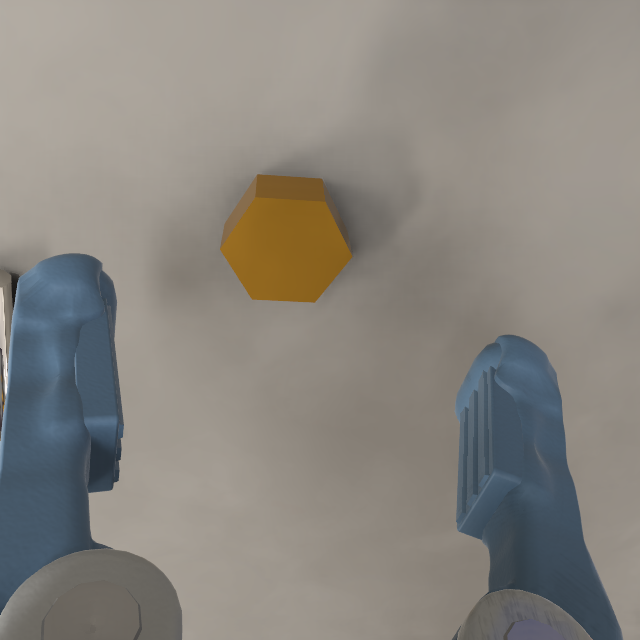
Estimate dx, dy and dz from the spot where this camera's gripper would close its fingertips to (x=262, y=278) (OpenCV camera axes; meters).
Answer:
(-0.010, -0.014, 0.023)

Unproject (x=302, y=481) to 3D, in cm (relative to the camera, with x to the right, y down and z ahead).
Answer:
(-0.6, 5.8, 21.2)

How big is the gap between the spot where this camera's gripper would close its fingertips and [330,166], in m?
0.047

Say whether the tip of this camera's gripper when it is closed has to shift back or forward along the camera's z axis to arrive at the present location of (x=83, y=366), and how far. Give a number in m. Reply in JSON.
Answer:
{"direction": "back", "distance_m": 0.034}

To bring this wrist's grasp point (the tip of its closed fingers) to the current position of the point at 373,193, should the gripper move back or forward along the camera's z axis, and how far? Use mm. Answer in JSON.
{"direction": "forward", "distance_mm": 26}

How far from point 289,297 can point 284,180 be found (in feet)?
0.095

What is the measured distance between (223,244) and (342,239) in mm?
28

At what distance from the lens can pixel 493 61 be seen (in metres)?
0.132

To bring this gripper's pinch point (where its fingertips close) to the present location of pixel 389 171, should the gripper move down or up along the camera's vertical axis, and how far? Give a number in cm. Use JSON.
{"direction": "up", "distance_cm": 4.1}

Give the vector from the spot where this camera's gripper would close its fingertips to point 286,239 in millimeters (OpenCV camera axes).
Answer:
(-4, -23, 17)

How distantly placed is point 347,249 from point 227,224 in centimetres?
3.1

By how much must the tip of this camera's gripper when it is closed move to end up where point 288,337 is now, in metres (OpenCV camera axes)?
(-0.005, 0.001, 0.051)

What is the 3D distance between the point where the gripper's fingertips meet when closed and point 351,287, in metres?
0.046

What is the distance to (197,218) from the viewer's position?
0.151 metres

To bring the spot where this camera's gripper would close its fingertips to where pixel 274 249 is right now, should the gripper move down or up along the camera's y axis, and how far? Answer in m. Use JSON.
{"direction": "up", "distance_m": 0.021}

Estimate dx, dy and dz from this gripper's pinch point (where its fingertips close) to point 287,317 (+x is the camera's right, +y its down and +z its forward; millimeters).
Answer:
(-5, -4, 47)

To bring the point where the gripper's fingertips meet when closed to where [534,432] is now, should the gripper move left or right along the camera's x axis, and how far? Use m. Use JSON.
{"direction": "right", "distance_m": 0.042}

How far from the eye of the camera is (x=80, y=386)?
85mm

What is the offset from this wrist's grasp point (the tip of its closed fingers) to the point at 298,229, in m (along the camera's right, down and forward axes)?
(-0.001, -0.025, 0.015)

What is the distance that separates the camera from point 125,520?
21.9cm
